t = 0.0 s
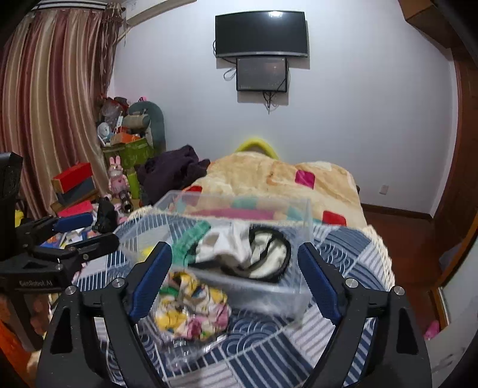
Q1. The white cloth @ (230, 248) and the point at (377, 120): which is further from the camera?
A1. the point at (377, 120)

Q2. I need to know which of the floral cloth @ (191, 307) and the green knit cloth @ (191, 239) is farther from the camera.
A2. the green knit cloth

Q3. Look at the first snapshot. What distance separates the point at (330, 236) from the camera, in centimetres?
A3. about 27.6 cm

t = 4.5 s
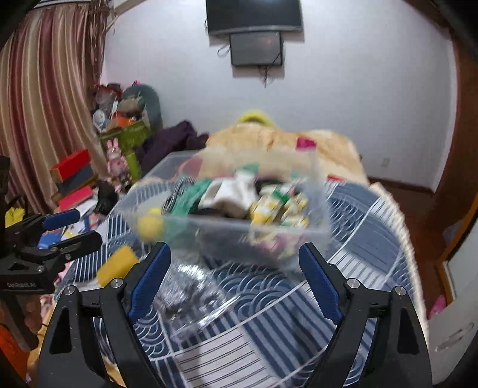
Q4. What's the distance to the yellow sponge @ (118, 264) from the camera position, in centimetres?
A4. about 19.0 cm

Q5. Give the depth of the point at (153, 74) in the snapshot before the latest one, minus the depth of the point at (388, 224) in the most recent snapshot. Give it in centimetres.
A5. 122.9 cm

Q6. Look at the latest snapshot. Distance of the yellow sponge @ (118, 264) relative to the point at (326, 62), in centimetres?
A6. about 162.4 cm

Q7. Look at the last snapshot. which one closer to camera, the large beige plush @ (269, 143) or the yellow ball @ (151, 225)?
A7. the yellow ball

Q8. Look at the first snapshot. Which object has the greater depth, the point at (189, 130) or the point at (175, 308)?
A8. the point at (189, 130)

